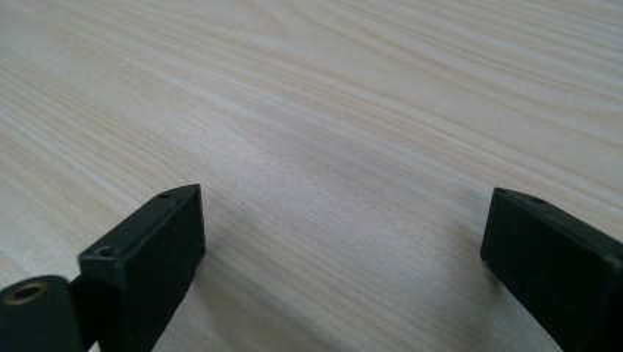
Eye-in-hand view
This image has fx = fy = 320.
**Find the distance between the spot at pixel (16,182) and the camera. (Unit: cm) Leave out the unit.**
11.2

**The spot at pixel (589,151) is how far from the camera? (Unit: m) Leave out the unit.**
0.118

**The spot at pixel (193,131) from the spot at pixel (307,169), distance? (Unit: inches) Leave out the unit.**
1.8

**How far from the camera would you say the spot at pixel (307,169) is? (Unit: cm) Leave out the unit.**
11.4

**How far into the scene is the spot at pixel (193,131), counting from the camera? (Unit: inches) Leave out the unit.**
4.8

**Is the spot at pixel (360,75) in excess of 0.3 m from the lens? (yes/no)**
no

